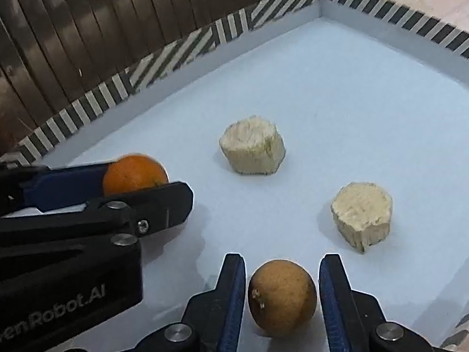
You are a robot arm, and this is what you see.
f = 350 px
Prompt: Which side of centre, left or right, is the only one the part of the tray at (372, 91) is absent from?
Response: Left.

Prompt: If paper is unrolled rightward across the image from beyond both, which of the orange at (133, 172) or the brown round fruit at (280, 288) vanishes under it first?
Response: The orange.

